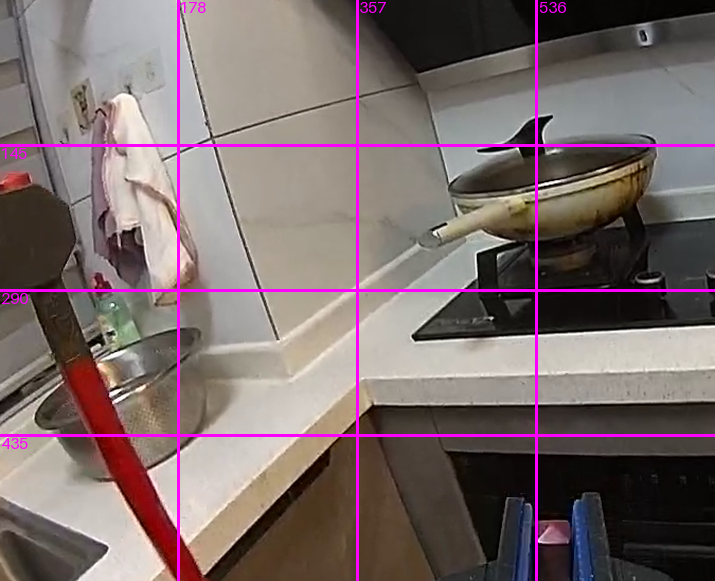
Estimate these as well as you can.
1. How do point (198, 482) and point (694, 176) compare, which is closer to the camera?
Point (198, 482)
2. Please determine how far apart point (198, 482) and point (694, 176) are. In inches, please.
Approx. 37.7 inches
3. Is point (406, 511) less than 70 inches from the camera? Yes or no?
Yes
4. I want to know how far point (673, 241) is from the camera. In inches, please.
Approx. 37.9 inches
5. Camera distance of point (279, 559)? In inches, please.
Approx. 28.6 inches
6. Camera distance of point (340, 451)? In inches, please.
Approx. 32.8 inches
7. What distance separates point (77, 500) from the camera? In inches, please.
Approx. 32.0 inches
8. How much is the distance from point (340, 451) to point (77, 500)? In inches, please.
Approx. 15.0 inches
